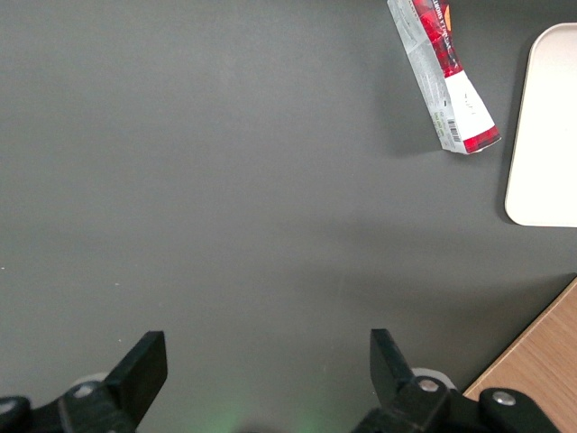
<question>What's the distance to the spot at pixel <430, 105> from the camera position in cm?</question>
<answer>Looks like 47.2 cm.</answer>
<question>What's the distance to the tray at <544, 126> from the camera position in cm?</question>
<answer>Looks like 47.8 cm.</answer>
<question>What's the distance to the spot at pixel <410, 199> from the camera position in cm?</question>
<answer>Looks like 52.2 cm.</answer>
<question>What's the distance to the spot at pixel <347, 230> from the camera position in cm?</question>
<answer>Looks like 54.3 cm.</answer>
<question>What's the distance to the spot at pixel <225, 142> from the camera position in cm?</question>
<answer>Looks like 52.8 cm.</answer>
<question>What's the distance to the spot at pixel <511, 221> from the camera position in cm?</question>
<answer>Looks like 51.6 cm.</answer>
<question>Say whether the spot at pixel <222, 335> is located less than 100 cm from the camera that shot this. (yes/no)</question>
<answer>yes</answer>
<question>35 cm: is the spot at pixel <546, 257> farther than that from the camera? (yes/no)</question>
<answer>yes</answer>
